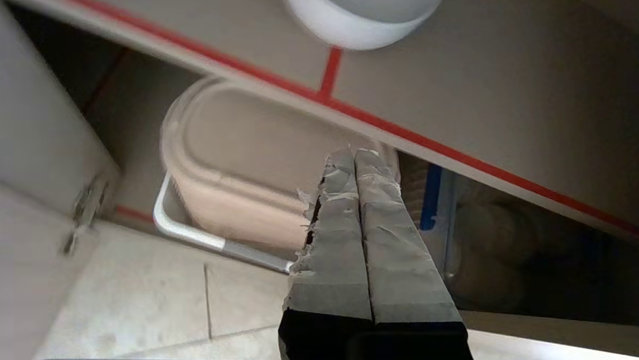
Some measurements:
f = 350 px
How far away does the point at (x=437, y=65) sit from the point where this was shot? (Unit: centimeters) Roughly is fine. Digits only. 30
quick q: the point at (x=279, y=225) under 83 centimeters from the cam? yes
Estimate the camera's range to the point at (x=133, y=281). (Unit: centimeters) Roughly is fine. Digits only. 60
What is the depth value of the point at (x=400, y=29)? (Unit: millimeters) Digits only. 216
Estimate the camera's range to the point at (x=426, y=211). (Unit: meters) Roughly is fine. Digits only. 0.51
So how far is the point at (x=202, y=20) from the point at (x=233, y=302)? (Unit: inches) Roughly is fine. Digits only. 21
